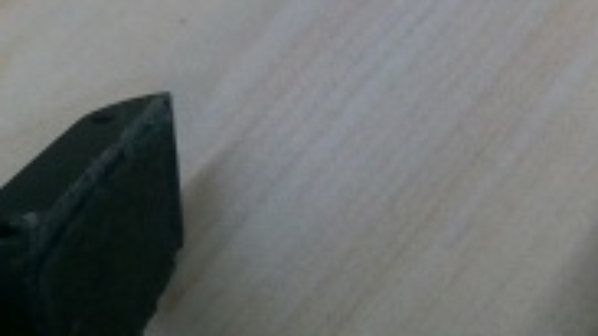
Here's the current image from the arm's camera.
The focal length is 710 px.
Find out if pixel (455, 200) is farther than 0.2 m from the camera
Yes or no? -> no
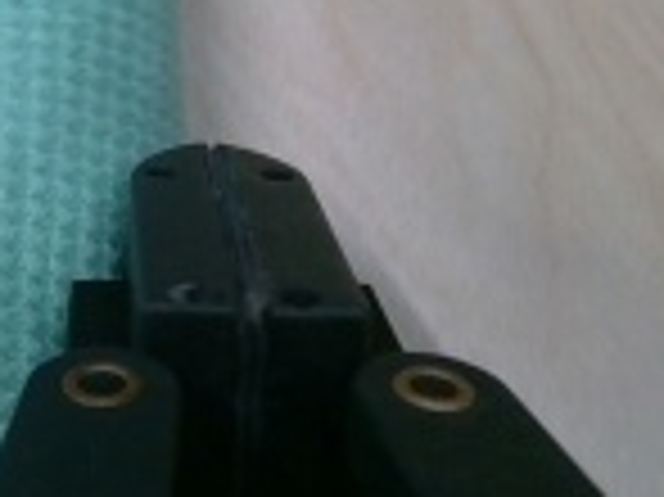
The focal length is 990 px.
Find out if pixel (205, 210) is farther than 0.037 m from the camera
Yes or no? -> yes
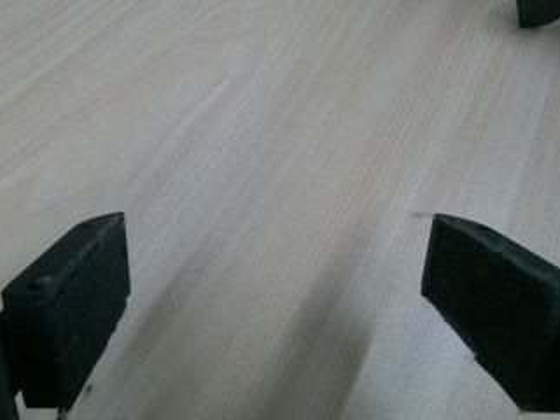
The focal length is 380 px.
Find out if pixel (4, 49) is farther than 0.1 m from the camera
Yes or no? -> yes
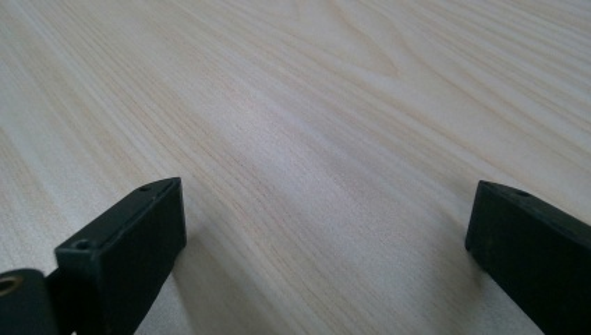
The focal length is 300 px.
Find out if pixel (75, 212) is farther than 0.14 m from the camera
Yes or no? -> no
